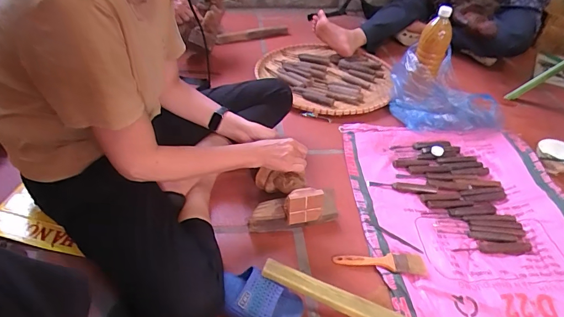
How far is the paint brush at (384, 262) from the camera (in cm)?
77.1
